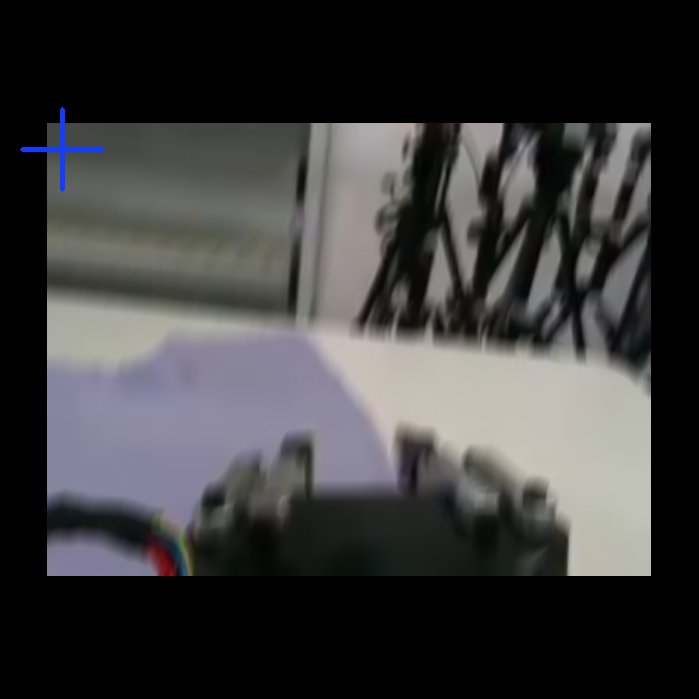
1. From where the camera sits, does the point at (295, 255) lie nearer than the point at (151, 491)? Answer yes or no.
no
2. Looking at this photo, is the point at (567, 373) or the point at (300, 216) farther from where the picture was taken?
the point at (300, 216)
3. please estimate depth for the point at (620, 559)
311 millimeters
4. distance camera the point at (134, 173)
1245 millimeters
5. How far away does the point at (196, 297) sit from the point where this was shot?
1322 millimeters
